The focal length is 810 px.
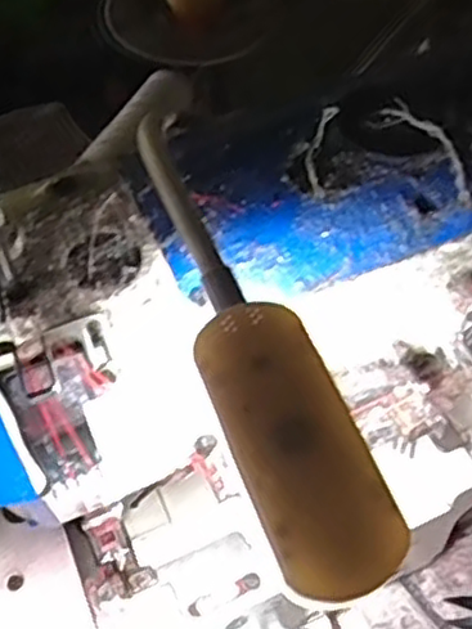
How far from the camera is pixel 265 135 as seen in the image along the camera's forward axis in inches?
11.56

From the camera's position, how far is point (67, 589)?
16.41 inches

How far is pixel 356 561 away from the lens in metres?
0.192

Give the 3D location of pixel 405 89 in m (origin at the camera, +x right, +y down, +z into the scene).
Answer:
(0.063, -0.084, 0.295)

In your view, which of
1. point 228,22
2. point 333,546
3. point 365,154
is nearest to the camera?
point 333,546

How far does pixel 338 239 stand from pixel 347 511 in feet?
0.347

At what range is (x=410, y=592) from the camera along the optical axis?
1.663 ft

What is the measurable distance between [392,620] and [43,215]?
1.154ft

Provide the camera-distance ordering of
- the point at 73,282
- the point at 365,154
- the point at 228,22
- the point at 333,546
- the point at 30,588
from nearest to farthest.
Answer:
the point at 333,546 < the point at 73,282 < the point at 365,154 < the point at 30,588 < the point at 228,22

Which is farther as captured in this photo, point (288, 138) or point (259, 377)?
point (288, 138)

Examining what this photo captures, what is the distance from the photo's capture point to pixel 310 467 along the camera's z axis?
0.654ft

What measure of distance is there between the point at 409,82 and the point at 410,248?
0.065m

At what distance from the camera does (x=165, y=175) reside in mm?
250

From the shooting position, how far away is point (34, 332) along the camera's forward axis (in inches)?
9.90

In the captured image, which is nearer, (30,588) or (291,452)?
(291,452)

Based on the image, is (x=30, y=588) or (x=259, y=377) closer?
(x=259, y=377)

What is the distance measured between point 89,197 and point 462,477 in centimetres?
27.6

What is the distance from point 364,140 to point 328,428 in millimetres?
124

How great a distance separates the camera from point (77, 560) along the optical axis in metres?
0.424

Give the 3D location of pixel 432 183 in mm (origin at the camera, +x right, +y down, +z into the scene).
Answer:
(70, -46, 282)

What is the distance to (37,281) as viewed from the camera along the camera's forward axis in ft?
0.838

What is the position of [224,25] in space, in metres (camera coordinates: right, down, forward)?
(-0.008, -0.190, 0.518)

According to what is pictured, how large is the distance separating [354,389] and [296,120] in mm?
101
